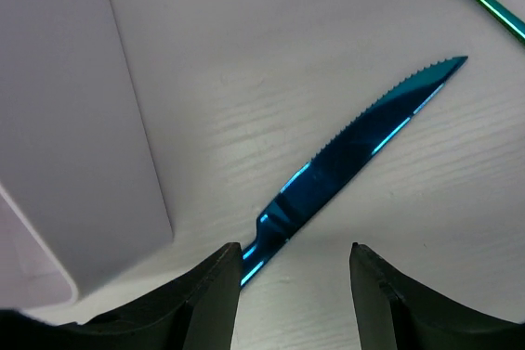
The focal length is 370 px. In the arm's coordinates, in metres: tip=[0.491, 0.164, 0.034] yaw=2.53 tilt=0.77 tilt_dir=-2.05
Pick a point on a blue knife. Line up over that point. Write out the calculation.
Blue knife: pixel (327, 174)
Spot straight below the gripper: (302, 238)
Error right in the image ≈ 0.012 m
Error up in the image ≈ 0.032 m
Image right, in the arm's axes = (cos(yaw), sin(yaw)) = (cos(2.53), sin(2.53)) = (-0.819, 0.574)
Image up, in the arm's axes = (-sin(yaw), cos(yaw)) = (-0.574, -0.819)
Move = error right × image right + error up × image up = 0.012 × (-0.819, 0.574) + 0.032 × (-0.574, -0.819) = (-0.028, -0.019) m
Goal = tip + move = (0.491, 0.164) + (-0.028, -0.019) = (0.463, 0.145) m
Distance to move = √((-0.028)² + (-0.019)²) = 0.034 m
Lined up already (within 0.02 m)? 0.034 ≥ 0.02, so no
